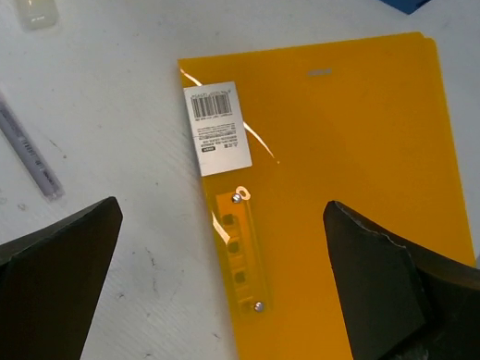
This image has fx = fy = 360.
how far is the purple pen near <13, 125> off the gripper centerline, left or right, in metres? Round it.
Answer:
0.16 m to the left
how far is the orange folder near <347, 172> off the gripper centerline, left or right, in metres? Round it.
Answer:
0.10 m to the right
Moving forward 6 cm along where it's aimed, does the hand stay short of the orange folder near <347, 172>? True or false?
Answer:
True
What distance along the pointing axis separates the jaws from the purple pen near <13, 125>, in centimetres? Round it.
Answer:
11 cm
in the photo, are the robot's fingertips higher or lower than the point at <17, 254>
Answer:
Higher
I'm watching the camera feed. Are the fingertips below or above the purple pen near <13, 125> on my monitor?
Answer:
Below
